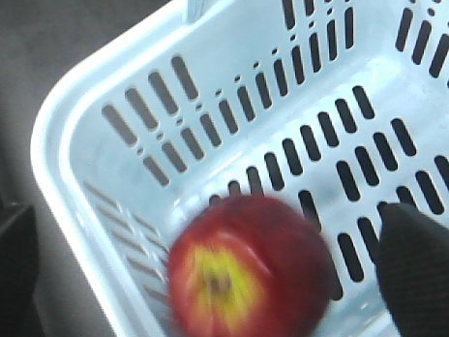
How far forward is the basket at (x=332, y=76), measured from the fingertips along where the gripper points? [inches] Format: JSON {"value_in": 10.5}
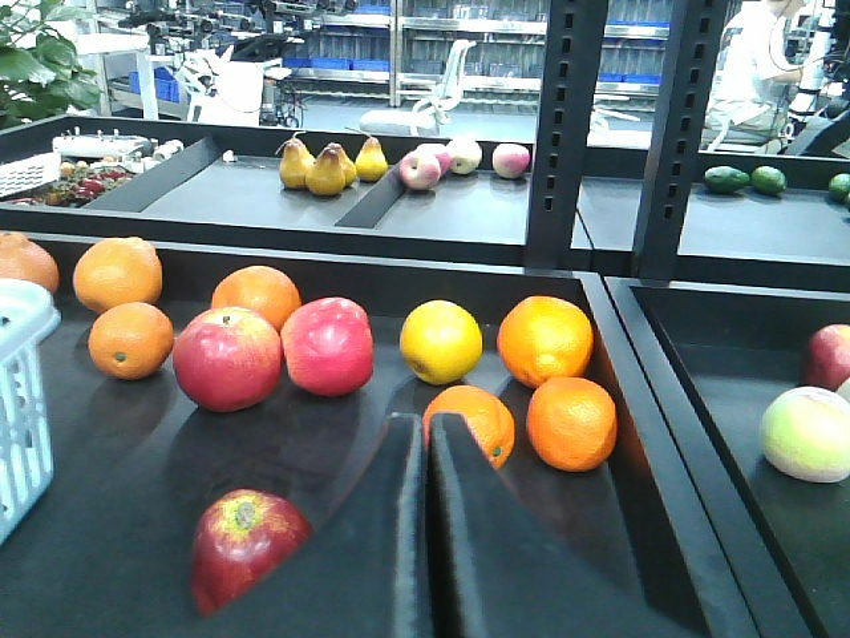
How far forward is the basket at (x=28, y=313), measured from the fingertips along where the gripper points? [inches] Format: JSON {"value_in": 12.2}
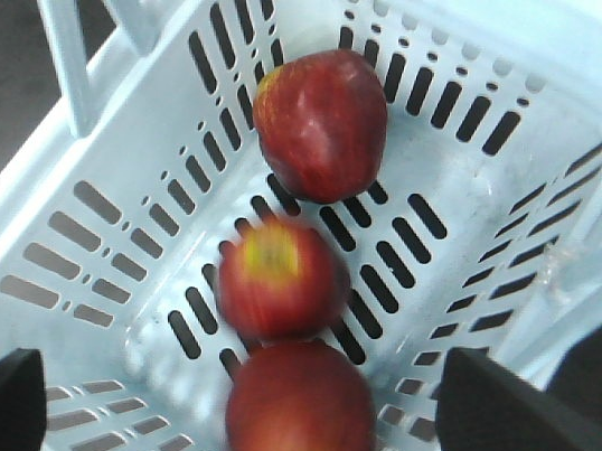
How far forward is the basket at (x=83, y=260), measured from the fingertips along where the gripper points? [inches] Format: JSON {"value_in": 5.9}
